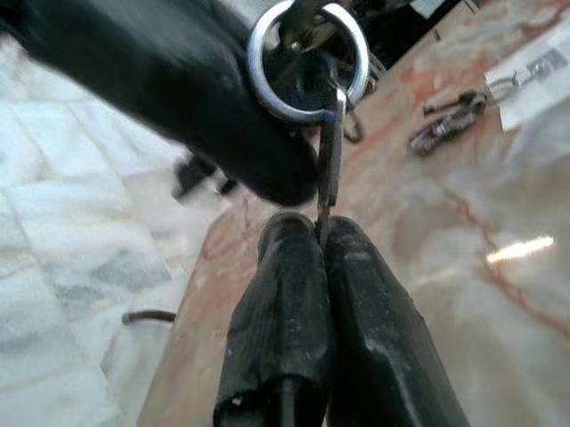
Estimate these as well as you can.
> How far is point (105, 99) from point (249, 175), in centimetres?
About 3.7 cm
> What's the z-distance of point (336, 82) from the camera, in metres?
About 0.087 m
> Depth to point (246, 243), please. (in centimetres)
About 61.1 cm
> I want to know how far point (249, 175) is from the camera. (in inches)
About 3.5 in
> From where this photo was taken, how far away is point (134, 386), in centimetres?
About 77.1 cm
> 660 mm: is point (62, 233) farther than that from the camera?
Yep
